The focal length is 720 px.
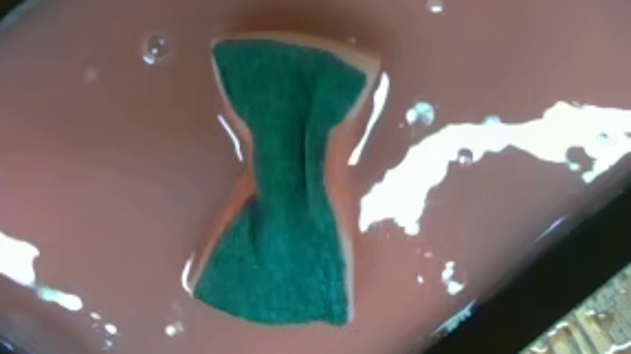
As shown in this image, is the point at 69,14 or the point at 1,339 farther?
the point at 1,339

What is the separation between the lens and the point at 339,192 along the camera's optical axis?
24.5cm

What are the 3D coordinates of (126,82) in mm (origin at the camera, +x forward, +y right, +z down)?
(242, -58, -30)

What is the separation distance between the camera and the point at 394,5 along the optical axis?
23.7 centimetres

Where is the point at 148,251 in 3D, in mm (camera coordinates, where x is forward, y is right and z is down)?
(255, -54, 25)

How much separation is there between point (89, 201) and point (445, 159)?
11.8 centimetres

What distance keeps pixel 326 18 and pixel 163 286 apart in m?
0.11

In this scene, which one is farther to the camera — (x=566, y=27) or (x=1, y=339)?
(x=1, y=339)

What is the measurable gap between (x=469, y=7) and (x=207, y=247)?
119 millimetres

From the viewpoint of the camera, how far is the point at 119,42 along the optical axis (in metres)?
0.24

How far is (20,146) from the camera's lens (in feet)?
0.81

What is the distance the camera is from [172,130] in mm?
246

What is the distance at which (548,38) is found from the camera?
239 millimetres

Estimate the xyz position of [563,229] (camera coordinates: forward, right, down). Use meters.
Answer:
(0.255, 0.092, 0.020)

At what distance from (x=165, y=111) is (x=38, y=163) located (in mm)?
42

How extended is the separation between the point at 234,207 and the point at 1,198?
71mm

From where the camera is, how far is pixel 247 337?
0.26 metres

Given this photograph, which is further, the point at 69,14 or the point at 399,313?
the point at 399,313

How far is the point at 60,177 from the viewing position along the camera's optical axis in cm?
24.8

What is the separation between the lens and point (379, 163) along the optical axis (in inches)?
9.80

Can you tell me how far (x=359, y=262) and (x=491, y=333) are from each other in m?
0.05
